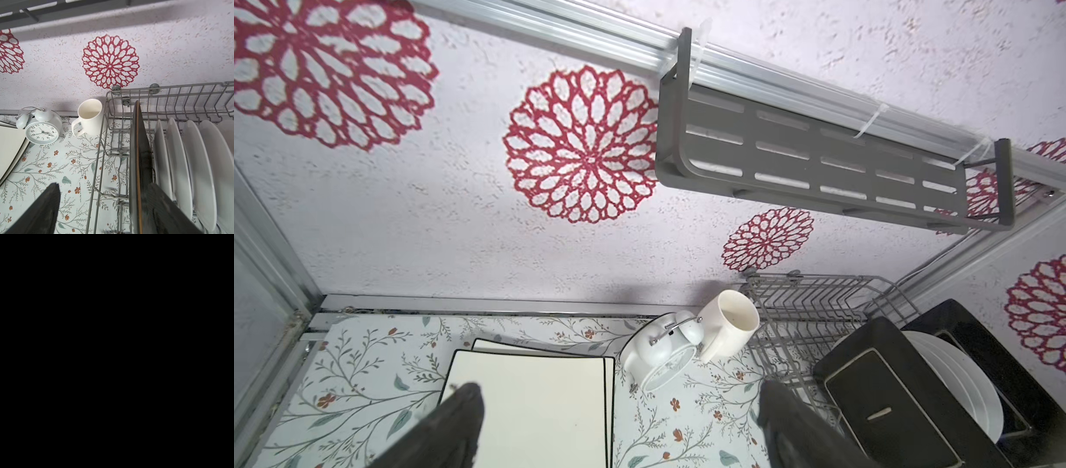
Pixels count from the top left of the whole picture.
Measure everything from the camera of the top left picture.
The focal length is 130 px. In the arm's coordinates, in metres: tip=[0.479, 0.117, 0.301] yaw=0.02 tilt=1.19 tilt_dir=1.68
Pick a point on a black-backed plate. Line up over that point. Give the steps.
Black-backed plate: pixel (139, 143)
Spot straight below the gripper: (130, 224)
Offset right in the picture ≈ 0.036 m
Offset up in the picture ≈ 0.076 m
Picture right, in the arm's axes = (cos(yaw), sin(yaw)) = (cos(0.02), sin(0.02)) = (1.000, 0.020)
Picture up, in the arm's axes = (-sin(yaw), cos(yaw)) = (-0.020, 1.000)
Move = offset right * picture right + offset up * picture up = 0.036 * (1.000, 0.020) + 0.076 * (-0.020, 1.000) = (0.034, 0.077) m
Target = tip + move = (0.479, 0.117) + (0.034, 0.077) = (0.513, 0.194) m
Length of the move = sqrt(0.034^2 + 0.077^2) = 0.084 m
Lined up already (within 0.02 m)? 0.084 >= 0.02, so no
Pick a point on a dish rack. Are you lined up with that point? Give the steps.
Dish rack: pixel (171, 88)
Spot straight below the gripper: (130, 224)
Offset right in the picture ≈ 0.173 m
Offset up in the picture ≈ 0.310 m
Picture right, in the arm's axes = (cos(yaw), sin(yaw)) = (cos(0.02), sin(0.02)) = (1.000, 0.020)
Picture up, in the arm's axes = (-sin(yaw), cos(yaw)) = (-0.020, 1.000)
Move = offset right * picture right + offset up * picture up = 0.173 * (1.000, 0.020) + 0.310 * (-0.020, 1.000) = (0.167, 0.313) m
Target = tip + move = (0.479, 0.117) + (0.167, 0.313) = (0.646, 0.430) m
Length of the move = sqrt(0.167^2 + 0.313^2) = 0.355 m
Lined up (within 0.02 m)? 0.355 >= 0.02, so no
